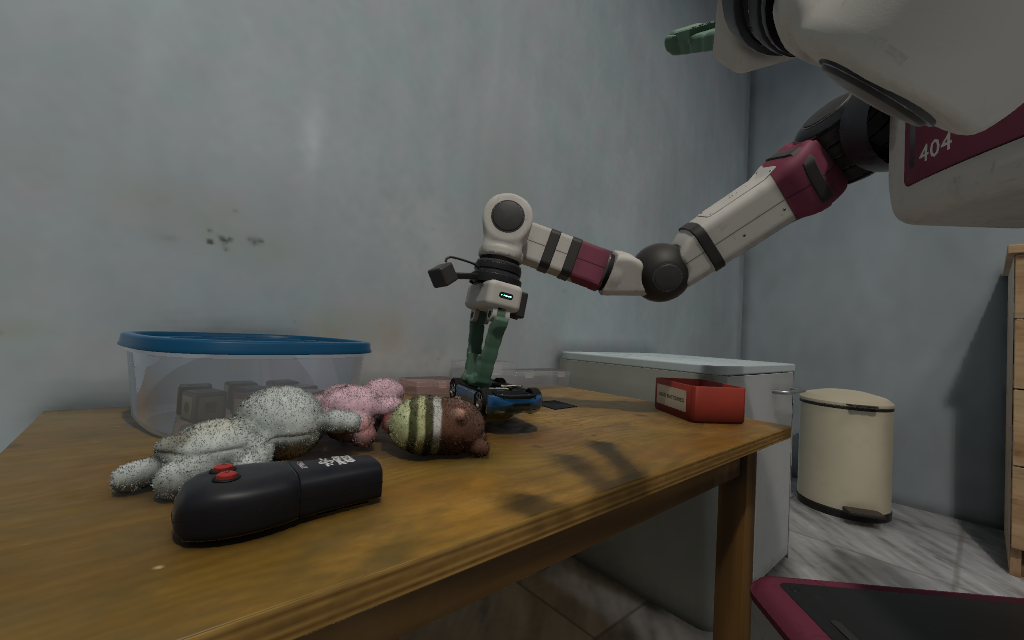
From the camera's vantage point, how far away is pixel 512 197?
21.40 inches

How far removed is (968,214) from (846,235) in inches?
58.38

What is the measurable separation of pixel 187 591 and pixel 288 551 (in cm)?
4.3

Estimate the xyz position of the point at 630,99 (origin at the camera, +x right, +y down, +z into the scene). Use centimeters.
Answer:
(35.8, -66.6, 125.8)

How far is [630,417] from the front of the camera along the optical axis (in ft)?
2.08

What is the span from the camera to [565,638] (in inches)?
28.14

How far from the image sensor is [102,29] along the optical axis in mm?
507

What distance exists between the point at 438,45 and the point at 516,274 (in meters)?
0.57

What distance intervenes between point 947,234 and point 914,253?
0.10 m

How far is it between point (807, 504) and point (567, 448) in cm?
138.9

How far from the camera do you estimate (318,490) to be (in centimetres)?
24.9

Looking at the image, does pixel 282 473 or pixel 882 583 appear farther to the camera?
pixel 882 583

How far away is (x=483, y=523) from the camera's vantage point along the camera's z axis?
0.841ft

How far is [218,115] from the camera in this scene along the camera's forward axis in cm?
58.5

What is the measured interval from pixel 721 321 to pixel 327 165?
1576mm

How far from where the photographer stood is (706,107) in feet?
5.24

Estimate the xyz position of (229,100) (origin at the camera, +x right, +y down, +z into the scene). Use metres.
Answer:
(-0.402, -0.313, 0.593)

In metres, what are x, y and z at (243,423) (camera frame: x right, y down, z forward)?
(-0.206, 0.079, 0.319)

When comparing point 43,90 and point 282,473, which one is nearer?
point 282,473

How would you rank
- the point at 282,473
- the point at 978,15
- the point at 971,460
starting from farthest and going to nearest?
the point at 971,460, the point at 282,473, the point at 978,15

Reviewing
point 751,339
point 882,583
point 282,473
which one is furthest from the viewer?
point 751,339

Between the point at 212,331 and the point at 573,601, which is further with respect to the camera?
the point at 573,601

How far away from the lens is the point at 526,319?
3.224 feet
